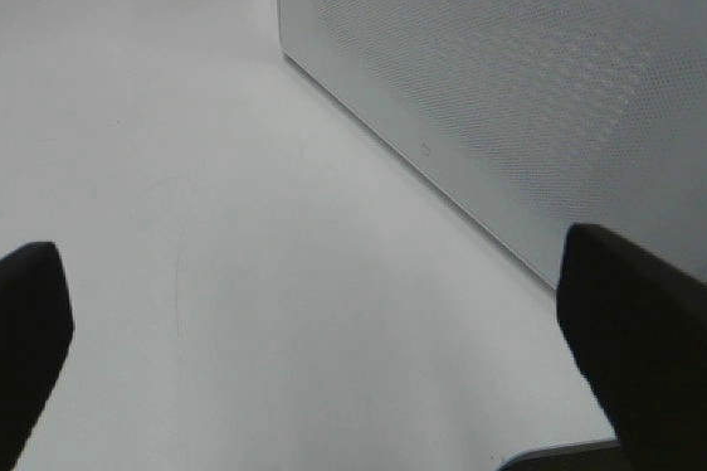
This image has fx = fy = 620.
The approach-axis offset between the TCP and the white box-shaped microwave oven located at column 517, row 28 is 21.1 cm.
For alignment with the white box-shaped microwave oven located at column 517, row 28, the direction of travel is right.
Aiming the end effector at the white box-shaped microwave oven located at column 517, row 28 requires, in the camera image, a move up.
